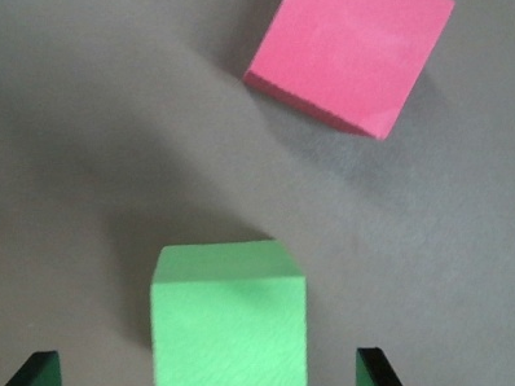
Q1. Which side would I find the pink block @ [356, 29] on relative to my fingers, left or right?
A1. From what I can see, right.

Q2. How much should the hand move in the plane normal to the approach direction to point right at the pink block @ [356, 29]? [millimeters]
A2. It's 55 mm to the right and 111 mm up in the gripper's frame.

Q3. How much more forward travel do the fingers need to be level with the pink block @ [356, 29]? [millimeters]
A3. 39 mm from the fingertips.

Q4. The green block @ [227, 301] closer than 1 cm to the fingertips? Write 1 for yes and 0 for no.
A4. 0

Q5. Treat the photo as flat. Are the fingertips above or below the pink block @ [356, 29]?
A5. In the photo, the fingertips are below the pink block @ [356, 29].

